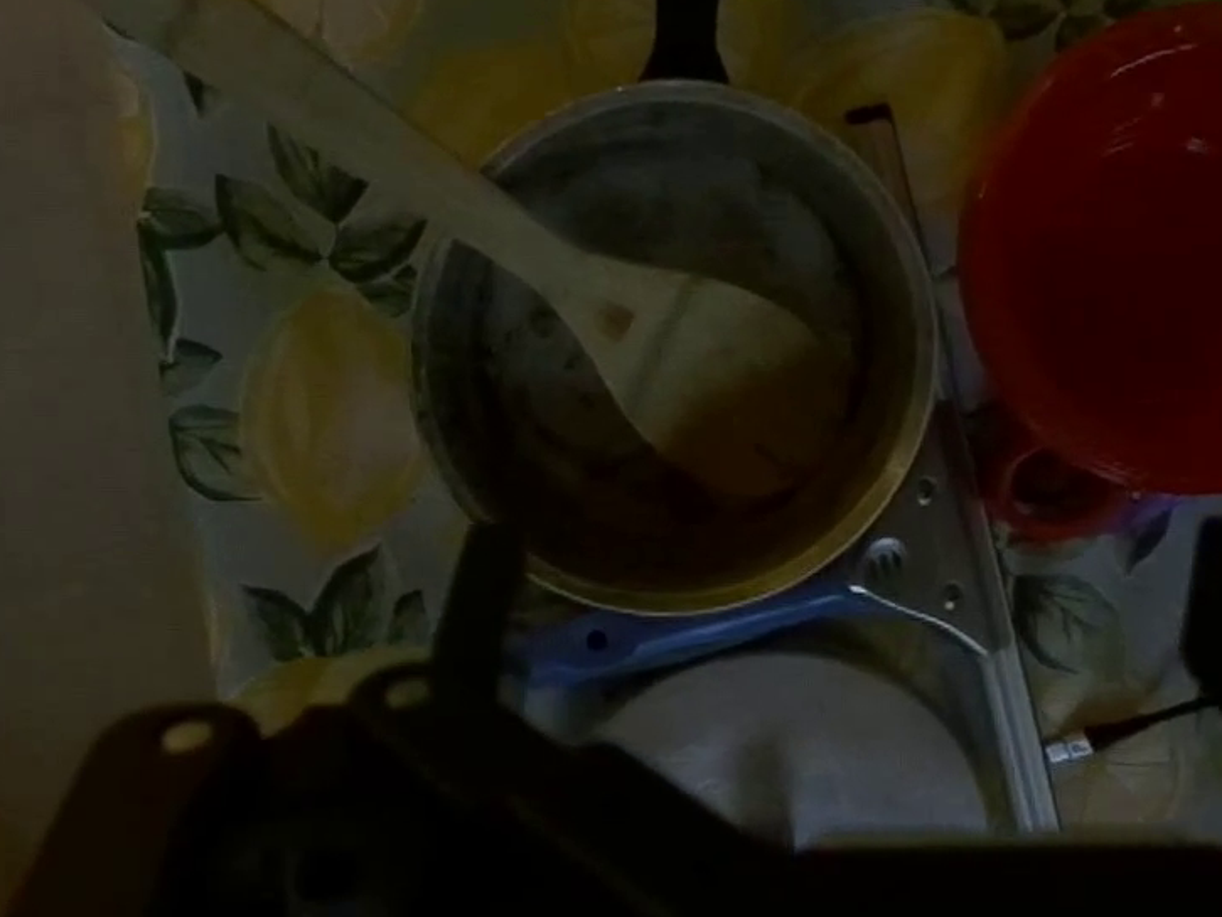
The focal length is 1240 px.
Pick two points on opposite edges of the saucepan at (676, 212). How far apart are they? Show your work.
True size ~ 14.0 cm
Opposite edges: (521, 133), (934, 343)
Size in the image = sqrt((934 - 521)**2 + (343 - 133)**2) = 463 px
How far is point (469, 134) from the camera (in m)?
0.423
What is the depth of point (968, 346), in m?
0.430
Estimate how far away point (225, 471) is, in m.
0.441
